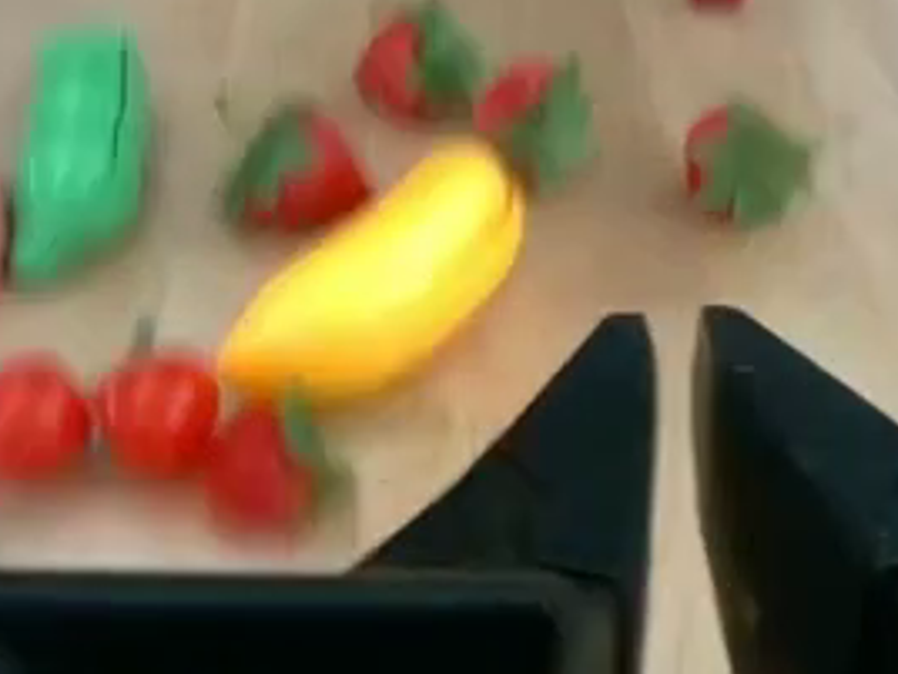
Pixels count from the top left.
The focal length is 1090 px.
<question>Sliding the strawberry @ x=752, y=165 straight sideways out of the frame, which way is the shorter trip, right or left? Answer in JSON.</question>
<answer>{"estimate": "right"}</answer>
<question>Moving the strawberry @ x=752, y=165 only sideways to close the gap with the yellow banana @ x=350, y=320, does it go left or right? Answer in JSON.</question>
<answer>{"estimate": "left"}</answer>
